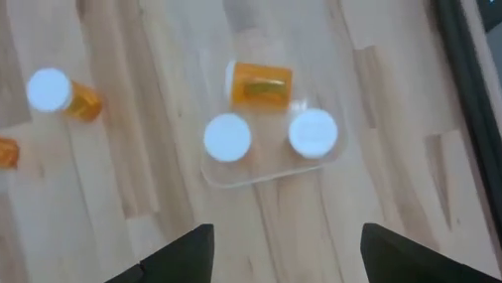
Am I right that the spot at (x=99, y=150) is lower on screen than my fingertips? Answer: no
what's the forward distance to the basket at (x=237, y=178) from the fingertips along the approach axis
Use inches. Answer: around 9.9 in
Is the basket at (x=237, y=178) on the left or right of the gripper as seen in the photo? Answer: left
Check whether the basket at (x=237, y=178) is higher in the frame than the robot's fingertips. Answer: yes
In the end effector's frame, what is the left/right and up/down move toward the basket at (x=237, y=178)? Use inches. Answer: 1.4 in left, 2.8 in down
